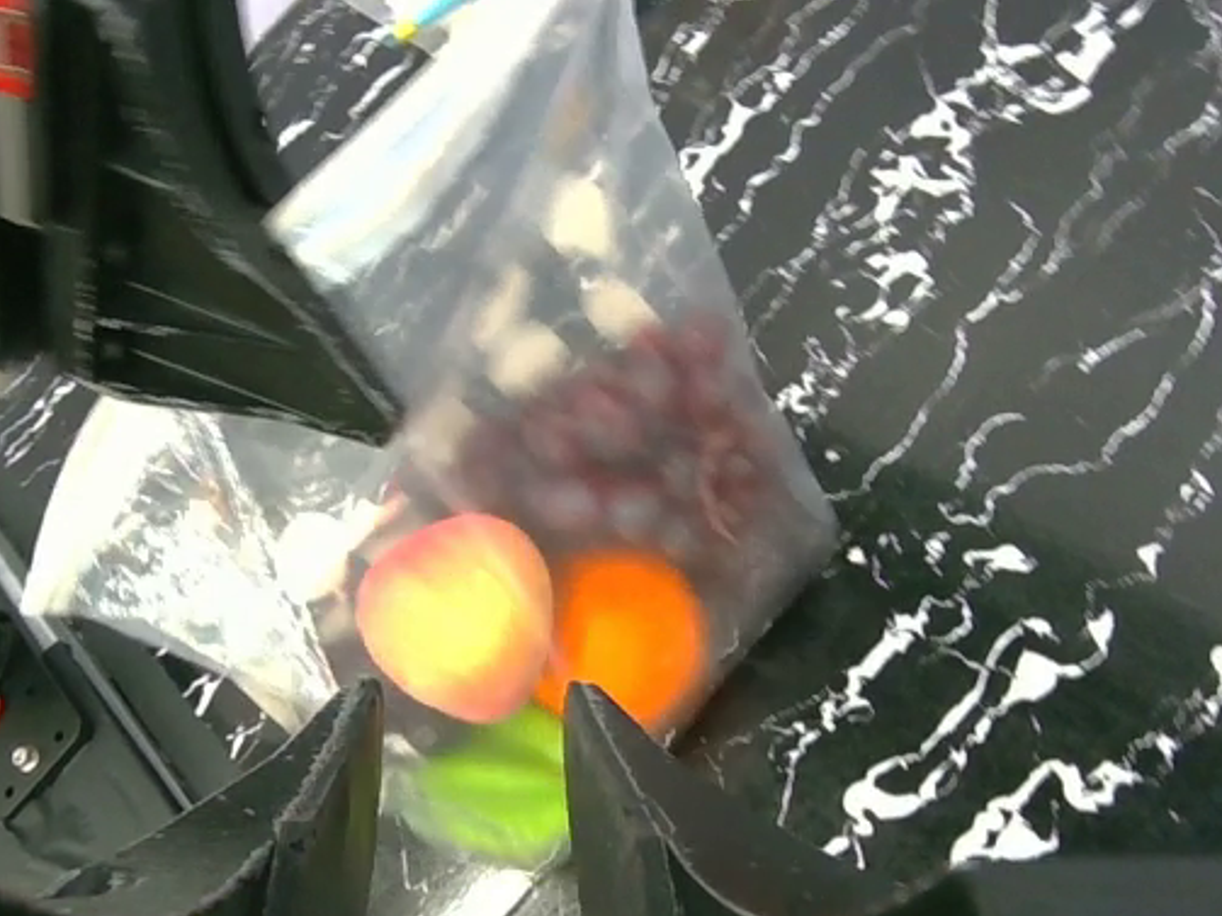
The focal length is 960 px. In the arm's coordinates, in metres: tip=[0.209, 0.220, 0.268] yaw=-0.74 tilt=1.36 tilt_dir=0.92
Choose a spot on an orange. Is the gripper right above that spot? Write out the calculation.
Orange: at (630, 623)
Where the gripper would land: (730, 910)
Gap right in the picture: about -0.007 m
Gap up in the picture: about 0.080 m
Picture right, in the arm's axes = (cos(yaw), sin(yaw)) = (cos(-0.74), sin(-0.74)) = (0.738, -0.674)
Picture up, in the arm's axes = (-sin(yaw), cos(yaw)) = (0.674, 0.738)
Move = gap right * picture right + gap up * picture up = -0.007 * (0.738, -0.674) + 0.080 * (0.674, 0.738) = (0.049, 0.064) m
Goal = tip + move = (0.209, 0.220) + (0.049, 0.064) = (0.258, 0.284) m
Distance to move = sqrt(0.049^2 + 0.064^2) = 0.081 m
Lined up (within 0.02 m)? 0.081 >= 0.02, so no
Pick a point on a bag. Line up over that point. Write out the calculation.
Bag: at (593, 506)
Where the gripper would land: (730, 910)
Gap right in the picture: about -0.007 m
Gap up in the picture: about 0.104 m
Picture right, in the arm's axes = (cos(yaw), sin(yaw)) = (cos(-0.74), sin(-0.74)) = (0.738, -0.674)
Picture up, in the arm's axes = (-sin(yaw), cos(yaw)) = (0.674, 0.738)
Move = gap right * picture right + gap up * picture up = -0.007 * (0.738, -0.674) + 0.104 * (0.674, 0.738) = (0.065, 0.081) m
Goal = tip + move = (0.209, 0.220) + (0.065, 0.081) = (0.274, 0.301) m
Distance to move = sqrt(0.065^2 + 0.081^2) = 0.104 m
Lined up to begin with (within 0.02 m)? 0.104 >= 0.02, so no
